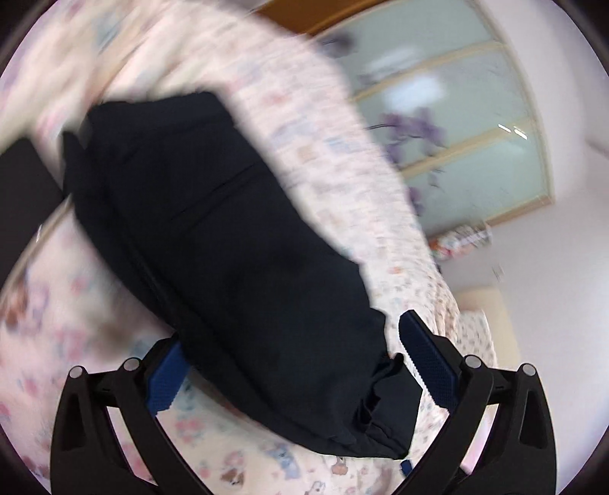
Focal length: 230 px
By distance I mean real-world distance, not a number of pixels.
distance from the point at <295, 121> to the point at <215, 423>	460 mm.
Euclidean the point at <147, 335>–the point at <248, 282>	75 mm.
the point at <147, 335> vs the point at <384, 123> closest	The point at <147, 335>.
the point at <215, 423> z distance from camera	108 mm.
